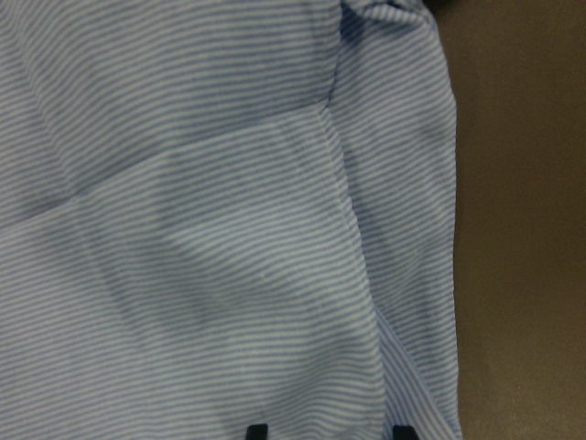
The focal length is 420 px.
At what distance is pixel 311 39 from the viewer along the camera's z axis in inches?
5.71

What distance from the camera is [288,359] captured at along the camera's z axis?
0.476 ft

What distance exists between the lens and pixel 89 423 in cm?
16.2

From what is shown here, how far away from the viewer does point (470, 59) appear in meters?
0.158

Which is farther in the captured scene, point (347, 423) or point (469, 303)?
point (469, 303)

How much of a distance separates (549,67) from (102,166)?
0.551ft

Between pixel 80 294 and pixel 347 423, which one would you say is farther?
pixel 80 294

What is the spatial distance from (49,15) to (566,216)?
19.8cm

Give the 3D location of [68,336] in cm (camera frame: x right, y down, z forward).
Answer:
(-8.9, 4.7, 16.7)

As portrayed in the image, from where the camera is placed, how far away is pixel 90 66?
13.9 cm

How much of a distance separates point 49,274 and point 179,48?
105mm

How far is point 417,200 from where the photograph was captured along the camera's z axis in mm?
156

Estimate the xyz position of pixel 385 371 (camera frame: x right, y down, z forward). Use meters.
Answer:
(0.032, 0.054, 0.150)

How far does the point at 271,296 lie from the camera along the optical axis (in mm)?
149

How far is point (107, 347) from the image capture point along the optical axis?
165 millimetres

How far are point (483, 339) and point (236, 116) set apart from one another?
12.9cm

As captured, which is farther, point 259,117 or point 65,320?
point 65,320

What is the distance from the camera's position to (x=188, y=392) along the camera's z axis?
0.157m

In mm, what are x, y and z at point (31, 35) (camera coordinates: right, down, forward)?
(-91, -64, 146)

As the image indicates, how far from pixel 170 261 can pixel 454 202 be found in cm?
10.7

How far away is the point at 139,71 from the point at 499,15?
0.425 feet
